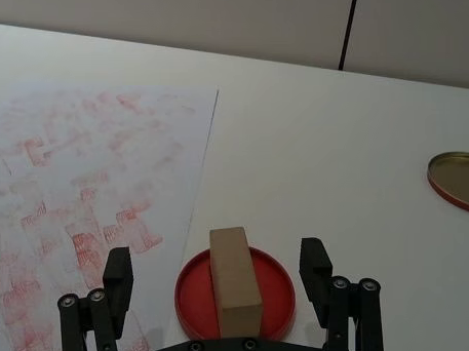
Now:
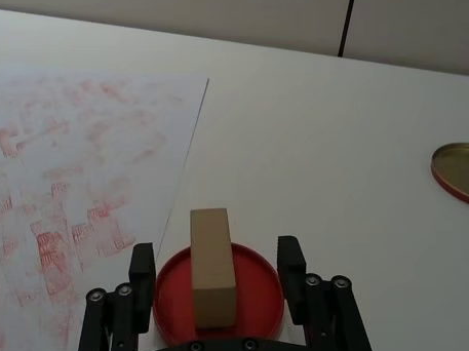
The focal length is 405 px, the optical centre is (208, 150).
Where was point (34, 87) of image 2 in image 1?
[55, 100]
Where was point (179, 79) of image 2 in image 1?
[190, 91]
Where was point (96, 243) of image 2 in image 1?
[127, 243]
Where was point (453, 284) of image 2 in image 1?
[449, 277]
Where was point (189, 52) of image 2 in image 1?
[198, 66]
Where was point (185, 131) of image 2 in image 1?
[200, 141]
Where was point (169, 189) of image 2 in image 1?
[190, 194]
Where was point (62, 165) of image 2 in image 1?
[88, 173]
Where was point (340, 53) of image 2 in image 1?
[340, 67]
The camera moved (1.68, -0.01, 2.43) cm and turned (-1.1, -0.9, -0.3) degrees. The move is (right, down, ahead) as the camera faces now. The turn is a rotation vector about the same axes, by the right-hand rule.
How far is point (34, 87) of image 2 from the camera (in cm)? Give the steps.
Same point in image 1: (55, 100)
Lens distortion: small
With the camera's turn undone = (55, 100) rotated by (1.1, 0.9, 0.3) degrees = (62, 92)
Disparity in x = 62 − 34 = 28 px
Pixels from centre = 62 − 208 = -146 px
Depth = (focal length × move right − pixels from centre × move ahead) ÷ disparity = (405 × 1.68 − (-146) × 2.43) ÷ 28 = (680.4 − (-354.78)) ÷ 28 = 1035.18 ÷ 28 = 37.0 cm
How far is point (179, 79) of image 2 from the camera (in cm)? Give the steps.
Same point in image 1: (190, 91)
Lens distortion: small
With the camera's turn undone = (190, 91) rotated by (1.1, 0.9, 0.3) degrees = (197, 83)
Disparity in x = 197 − 179 = 18 px
Pixels from centre = 197 − 208 = -11 px
Depth = (focal length × move right − pixels from centre × move ahead) ÷ disparity = (405 × 1.68 − (-11) × 2.43) ÷ 18 = (680.4 − (-26.73)) ÷ 18 = 707.13 ÷ 18 = 39.3 cm
